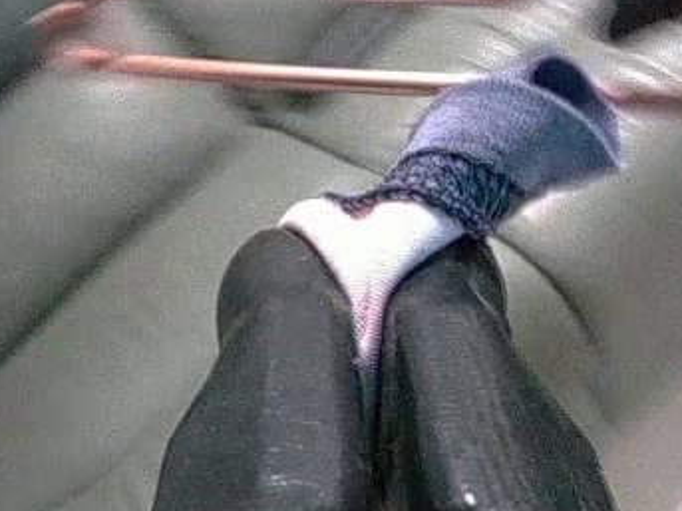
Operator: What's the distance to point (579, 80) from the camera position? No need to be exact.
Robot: Maybe 10 cm.
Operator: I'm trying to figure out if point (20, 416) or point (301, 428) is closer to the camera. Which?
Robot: Going with point (301, 428).
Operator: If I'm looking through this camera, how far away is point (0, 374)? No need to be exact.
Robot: 91 cm, roughly.
